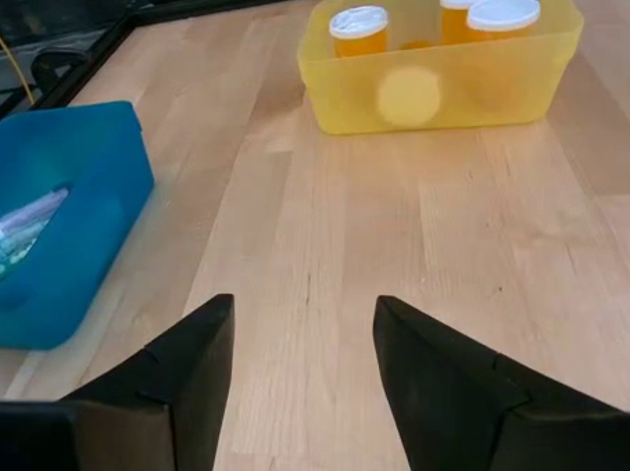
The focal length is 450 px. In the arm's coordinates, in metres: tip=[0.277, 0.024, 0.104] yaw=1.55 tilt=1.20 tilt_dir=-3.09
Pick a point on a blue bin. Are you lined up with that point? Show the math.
Blue bin: pixel (72, 146)
Where the gripper would land if lowered vertically: below the picture
Offset right in the picture ≈ -0.191 m
Offset up in the picture ≈ 0.268 m
Picture right, in the arm's axes = (cos(yaw), sin(yaw)) = (cos(1.55), sin(1.55)) = (0.021, 1.000)
Picture up, in the arm's axes = (-sin(yaw), cos(yaw)) = (-1.000, 0.021)
Move = offset right · picture right + offset up · picture up = -0.191 · (0.021, 1.000) + 0.268 · (-1.000, 0.021) = (-0.272, -0.185) m
Target = tip + move = (0.277, 0.024) + (-0.272, -0.185) = (0.005, -0.161) m
Length of the move = √((-0.272)² + (-0.185)²) = 0.329 m
Lined up (within 0.02 m)? 0.329 ≥ 0.02, so no
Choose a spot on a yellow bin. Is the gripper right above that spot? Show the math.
Yellow bin: pixel (482, 83)
Where the gripper would land if lowered vertically: below the picture
Offset right in the picture ≈ 0.132 m
Offset up in the picture ≈ 0.238 m
Picture right, in the arm's axes = (cos(yaw), sin(yaw)) = (cos(1.55), sin(1.55)) = (0.021, 1.000)
Picture up, in the arm's axes = (-sin(yaw), cos(yaw)) = (-1.000, 0.021)
Move = offset right · picture right + offset up · picture up = 0.132 · (0.021, 1.000) + 0.238 · (-1.000, 0.021) = (-0.235, 0.137) m
Target = tip + move = (0.277, 0.024) + (-0.235, 0.137) = (0.042, 0.161) m
Length of the move = √((-0.235)² + 0.137²) = 0.272 m
Lined up (within 0.02 m)? 0.272 ≥ 0.02, so no
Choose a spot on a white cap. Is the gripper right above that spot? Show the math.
White cap: pixel (501, 14)
Where the gripper would land if lowered vertically: below the picture
Offset right in the picture ≈ 0.154 m
Offset up in the picture ≈ 0.274 m
Picture right, in the arm's axes = (cos(yaw), sin(yaw)) = (cos(1.55), sin(1.55)) = (0.021, 1.000)
Picture up, in the arm's axes = (-sin(yaw), cos(yaw)) = (-1.000, 0.021)
Move = offset right · picture right + offset up · picture up = 0.154 · (0.021, 1.000) + 0.274 · (-1.000, 0.021) = (-0.271, 0.160) m
Target = tip + move = (0.277, 0.024) + (-0.271, 0.160) = (0.006, 0.184) m
Length of the move = √((-0.271)² + 0.160²) = 0.315 m
Lined up (within 0.02 m)? 0.315 ≥ 0.02, so no
